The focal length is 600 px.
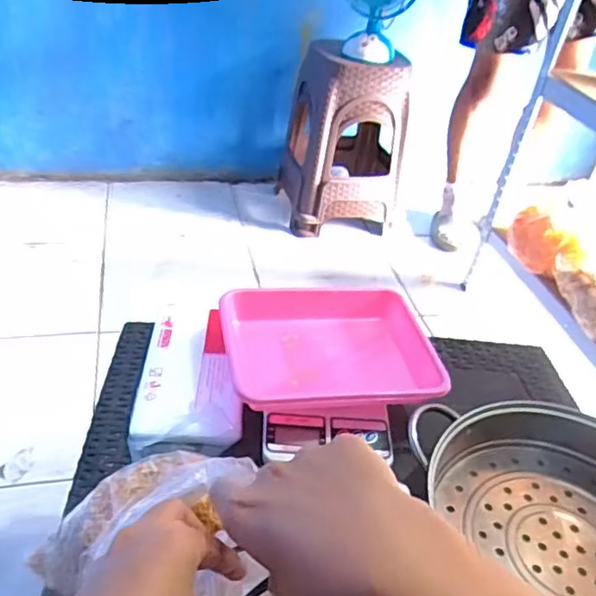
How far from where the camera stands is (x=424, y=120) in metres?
2.134

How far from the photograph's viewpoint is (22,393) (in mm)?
1177

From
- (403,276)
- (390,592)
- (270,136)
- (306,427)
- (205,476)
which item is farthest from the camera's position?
(270,136)

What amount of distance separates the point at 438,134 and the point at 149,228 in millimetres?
1047

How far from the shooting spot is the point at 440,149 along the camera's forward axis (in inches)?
83.16

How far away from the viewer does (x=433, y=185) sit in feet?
7.082

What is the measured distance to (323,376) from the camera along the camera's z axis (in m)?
0.644

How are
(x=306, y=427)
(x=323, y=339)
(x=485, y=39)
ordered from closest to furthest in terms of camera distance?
(x=306, y=427) → (x=323, y=339) → (x=485, y=39)

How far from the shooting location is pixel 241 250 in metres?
1.717

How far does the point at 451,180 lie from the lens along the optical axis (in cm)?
195.5

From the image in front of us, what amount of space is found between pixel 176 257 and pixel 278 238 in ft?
1.002

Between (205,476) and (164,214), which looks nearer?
(205,476)

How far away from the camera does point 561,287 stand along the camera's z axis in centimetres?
129.3

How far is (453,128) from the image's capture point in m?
1.835

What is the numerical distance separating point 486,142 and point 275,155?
0.728 metres

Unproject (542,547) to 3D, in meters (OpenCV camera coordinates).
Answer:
(0.221, 0.226, 0.540)

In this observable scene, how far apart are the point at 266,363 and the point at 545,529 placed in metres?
0.315

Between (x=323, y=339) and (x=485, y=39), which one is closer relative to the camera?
(x=323, y=339)

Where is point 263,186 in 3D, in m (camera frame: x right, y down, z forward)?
(-0.125, -0.409, 2.183)

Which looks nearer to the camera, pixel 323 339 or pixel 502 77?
pixel 323 339

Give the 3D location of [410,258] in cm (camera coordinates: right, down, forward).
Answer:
(33.9, -11.8, 179.1)

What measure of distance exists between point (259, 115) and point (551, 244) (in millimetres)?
1131

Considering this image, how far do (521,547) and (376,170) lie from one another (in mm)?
1694
